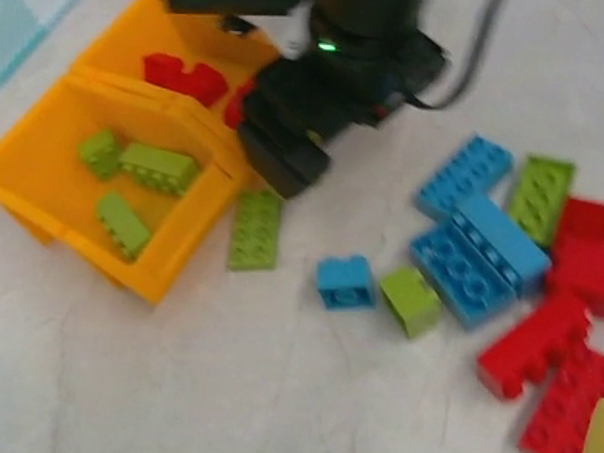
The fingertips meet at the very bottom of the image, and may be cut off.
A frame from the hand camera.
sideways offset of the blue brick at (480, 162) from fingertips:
5.3 inches right
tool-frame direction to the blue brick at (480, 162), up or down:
Down
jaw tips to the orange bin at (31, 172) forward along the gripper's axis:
15.0 inches
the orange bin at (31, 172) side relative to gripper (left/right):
Left
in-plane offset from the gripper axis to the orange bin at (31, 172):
7.7 inches left, then 4.7 inches down
